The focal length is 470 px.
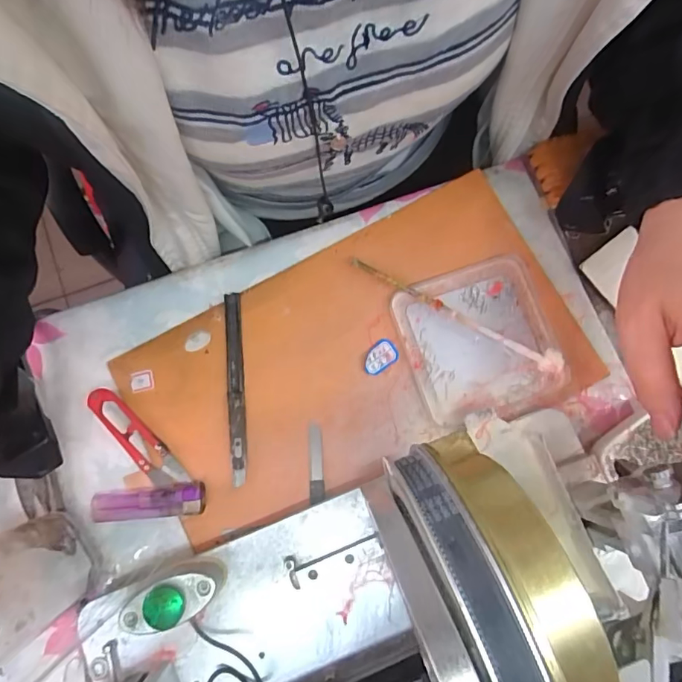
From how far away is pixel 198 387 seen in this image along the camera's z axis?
0.346 m

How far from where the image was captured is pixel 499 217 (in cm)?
36.9

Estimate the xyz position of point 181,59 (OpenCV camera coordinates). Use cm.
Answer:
(-7.4, -13.1, 22.0)

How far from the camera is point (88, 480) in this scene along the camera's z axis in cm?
33.4

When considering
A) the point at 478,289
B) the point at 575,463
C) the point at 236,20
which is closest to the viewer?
the point at 236,20

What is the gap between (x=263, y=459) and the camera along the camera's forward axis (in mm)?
336

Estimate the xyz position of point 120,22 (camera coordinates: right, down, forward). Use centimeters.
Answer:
(-8.6, -12.5, 18.5)

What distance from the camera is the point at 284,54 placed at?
0.771ft

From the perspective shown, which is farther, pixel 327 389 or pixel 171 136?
pixel 327 389

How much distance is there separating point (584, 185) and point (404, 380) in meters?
0.177

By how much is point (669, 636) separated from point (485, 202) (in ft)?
0.970

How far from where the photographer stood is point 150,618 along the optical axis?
273 mm

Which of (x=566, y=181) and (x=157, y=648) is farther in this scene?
(x=566, y=181)

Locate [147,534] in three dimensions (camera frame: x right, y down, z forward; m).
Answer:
(-0.135, 0.135, 0.330)

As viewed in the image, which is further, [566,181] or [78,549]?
[566,181]

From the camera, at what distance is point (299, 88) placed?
0.246 meters

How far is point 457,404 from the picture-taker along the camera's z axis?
13.54 inches

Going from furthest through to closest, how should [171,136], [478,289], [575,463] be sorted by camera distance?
[478,289]
[575,463]
[171,136]

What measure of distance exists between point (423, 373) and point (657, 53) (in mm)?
239

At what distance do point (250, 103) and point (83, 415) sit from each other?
0.245 metres

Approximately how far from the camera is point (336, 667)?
0.297 meters

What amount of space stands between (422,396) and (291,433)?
0.325 feet

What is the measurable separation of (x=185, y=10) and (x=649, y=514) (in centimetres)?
30.1
